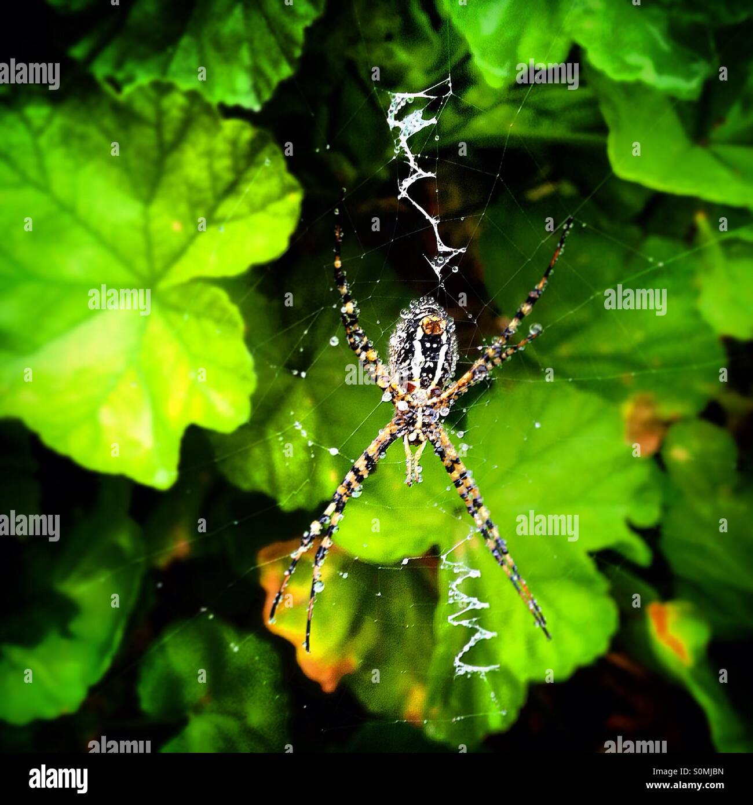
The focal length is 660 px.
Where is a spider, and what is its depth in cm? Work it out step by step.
Pixel: (420, 414)
Edges: (307, 649), (569, 217)
Apparent span = √((569 − 307)² + (649 − 217)²) = 505 px
True span ≈ 7.0 cm
Depth = focal length × true span ÷ apparent span = 660 × 7.0 ÷ 505 = 9.1 cm
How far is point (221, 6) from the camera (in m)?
0.081
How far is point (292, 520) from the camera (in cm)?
9.1
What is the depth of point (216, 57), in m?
0.081
